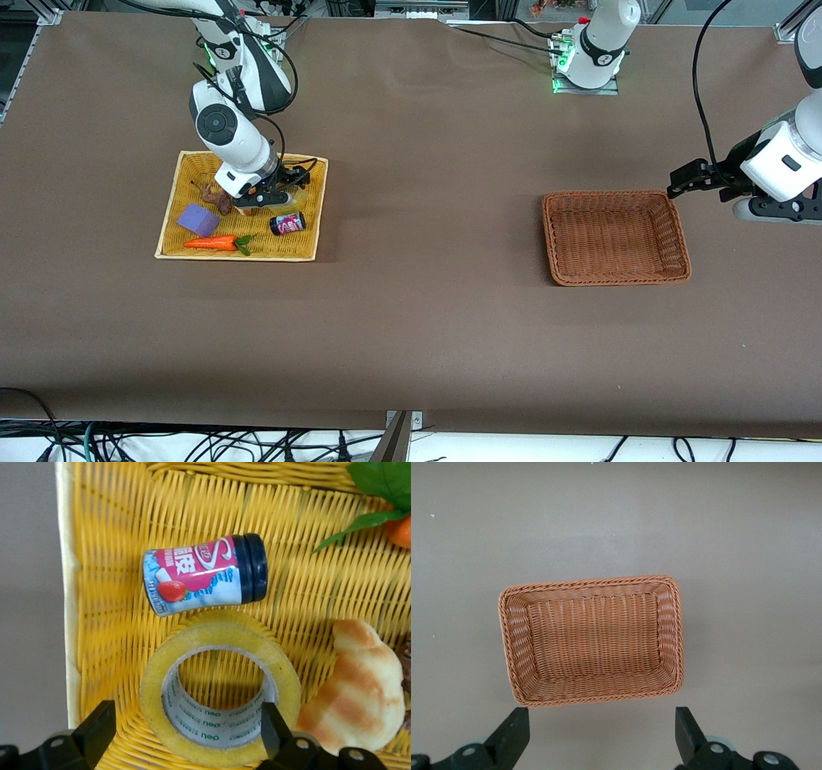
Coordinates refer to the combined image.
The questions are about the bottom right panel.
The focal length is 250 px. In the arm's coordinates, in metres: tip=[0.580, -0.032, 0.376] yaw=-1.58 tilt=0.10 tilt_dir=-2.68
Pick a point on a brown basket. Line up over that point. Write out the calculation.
Brown basket: at (514, 655)
Where the gripper would land: (605, 616)
Gap right in the image ≈ -0.177 m
Gap up in the image ≈ -0.061 m
Image right, in the arm's axes = (cos(yaw), sin(yaw)) = (cos(-1.58), sin(-1.58)) = (-0.009, -1.000)
Image up, in the arm's axes = (-sin(yaw), cos(yaw)) = (1.000, -0.009)
Move = gap right × image right + gap up × image up = -0.177 × (-0.009, -1.000) + (-0.061) × (1.000, -0.009) = (-0.059, 0.178) m
New position = tip + move = (0.580, -0.032) + (-0.059, 0.178) = (0.521, 0.146) m
Length of the move = √((-0.059)² + 0.178²) = 0.188 m
Lined up before the move (within 0.02 m)? 0.188 ≥ 0.02, so no
